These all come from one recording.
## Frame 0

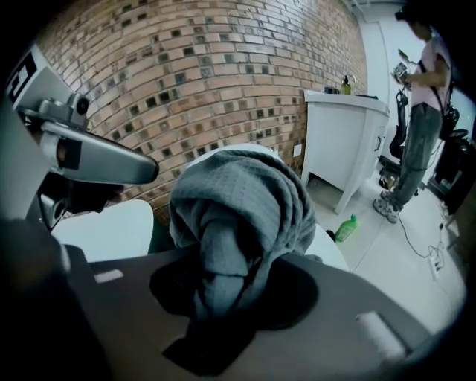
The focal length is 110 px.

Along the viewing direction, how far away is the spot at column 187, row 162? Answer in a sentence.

I'd estimate 101.1 centimeters.

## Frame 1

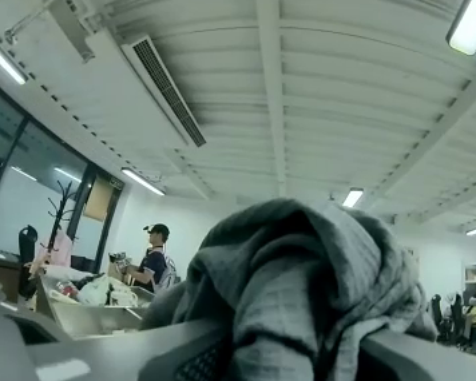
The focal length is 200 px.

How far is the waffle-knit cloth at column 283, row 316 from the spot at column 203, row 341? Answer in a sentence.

My estimate is 3.2 centimeters.

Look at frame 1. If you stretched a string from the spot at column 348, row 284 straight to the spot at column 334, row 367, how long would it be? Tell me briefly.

Just about 3.4 centimeters.

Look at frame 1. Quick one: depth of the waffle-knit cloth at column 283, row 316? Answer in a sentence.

That's 6.3 centimeters.

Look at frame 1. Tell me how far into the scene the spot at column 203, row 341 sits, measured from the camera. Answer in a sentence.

I'd estimate 6.6 centimeters.

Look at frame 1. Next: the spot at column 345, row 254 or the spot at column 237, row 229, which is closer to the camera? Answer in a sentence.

The spot at column 345, row 254 is the nearer one.

